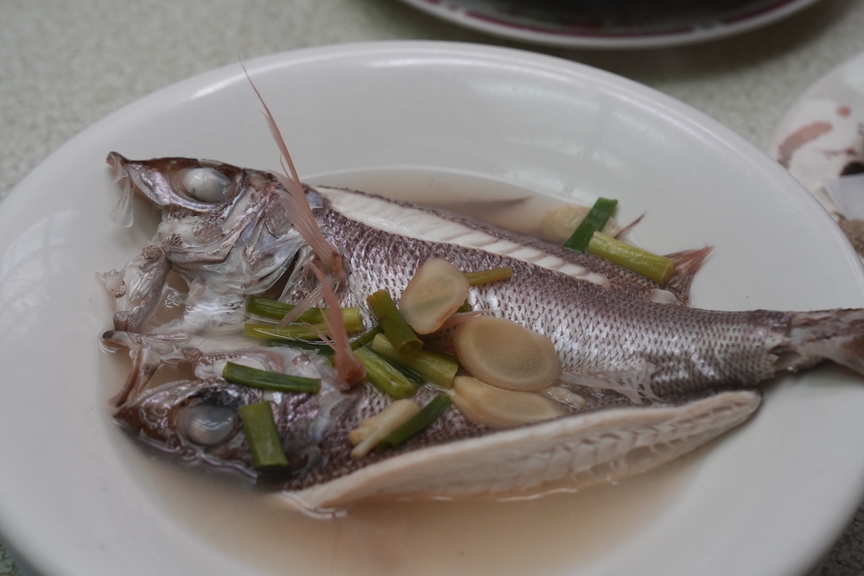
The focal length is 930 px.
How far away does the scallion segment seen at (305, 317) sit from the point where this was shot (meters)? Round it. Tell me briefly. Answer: The scallion segment seen at (305, 317) sits about 0.29 m away.
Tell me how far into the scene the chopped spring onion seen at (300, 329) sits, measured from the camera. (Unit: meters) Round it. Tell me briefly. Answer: 0.28 m, roughly.
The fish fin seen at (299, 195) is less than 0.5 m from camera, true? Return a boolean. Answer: True
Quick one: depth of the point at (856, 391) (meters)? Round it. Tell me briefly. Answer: I'd estimate 0.25 m.
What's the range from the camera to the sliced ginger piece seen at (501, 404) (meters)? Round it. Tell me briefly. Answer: The sliced ginger piece seen at (501, 404) sits about 0.27 m away.
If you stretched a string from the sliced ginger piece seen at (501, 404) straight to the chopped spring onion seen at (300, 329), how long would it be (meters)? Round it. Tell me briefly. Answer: Roughly 0.07 m in a straight line.
